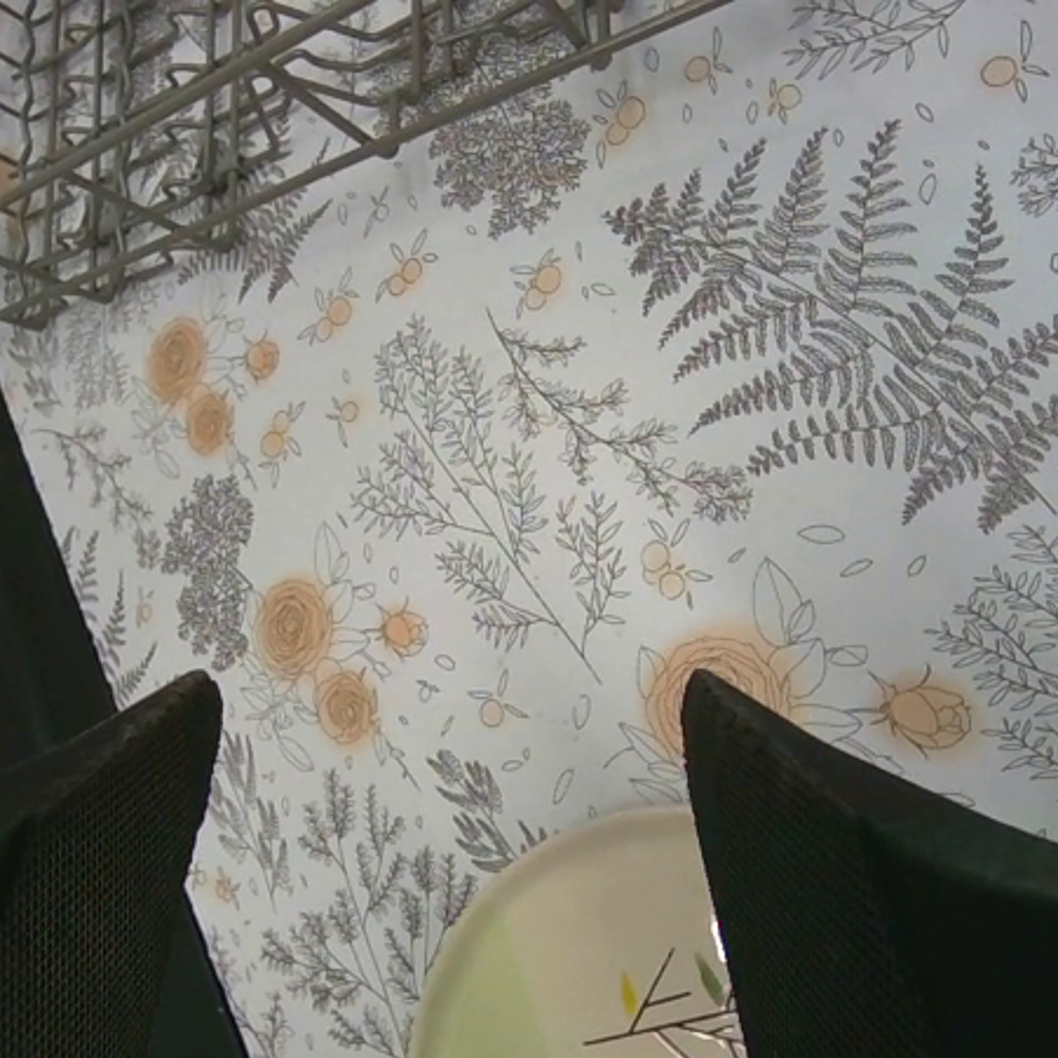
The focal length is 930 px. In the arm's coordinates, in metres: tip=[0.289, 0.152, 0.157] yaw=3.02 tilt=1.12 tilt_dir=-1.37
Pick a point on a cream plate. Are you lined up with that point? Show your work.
Cream plate: pixel (578, 1007)
Spot straight below the gripper: (722, 701)
Error right in the picture: about -0.045 m
Error up in the picture: about -0.092 m
Picture right, in the arm's axes = (cos(yaw), sin(yaw)) = (cos(3.02), sin(3.02)) = (-0.993, 0.121)
Picture up, in the arm's axes = (-sin(yaw), cos(yaw)) = (-0.121, -0.993)
Move = error right * picture right + error up * picture up = -0.045 * (-0.993, 0.121) + (-0.092) * (-0.121, -0.993) = (0.056, 0.086) m
New position = tip + move = (0.289, 0.152) + (0.056, 0.086) = (0.345, 0.238) m
Length of the move = sqrt(0.056^2 + 0.086^2) = 0.103 m
Lined up (within 0.02 m)? 0.103 >= 0.02, so no
